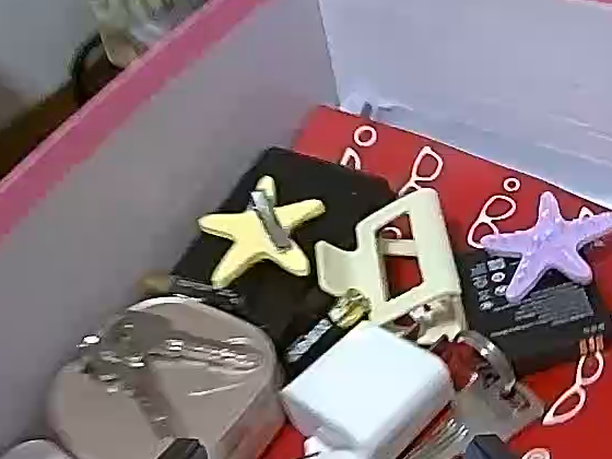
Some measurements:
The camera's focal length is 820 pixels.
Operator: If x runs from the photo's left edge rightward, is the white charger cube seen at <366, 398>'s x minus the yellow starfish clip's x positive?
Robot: yes
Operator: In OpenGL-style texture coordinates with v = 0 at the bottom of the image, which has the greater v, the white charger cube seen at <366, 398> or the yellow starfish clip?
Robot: the yellow starfish clip
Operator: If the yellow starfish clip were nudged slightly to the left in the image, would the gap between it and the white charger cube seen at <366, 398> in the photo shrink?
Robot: no
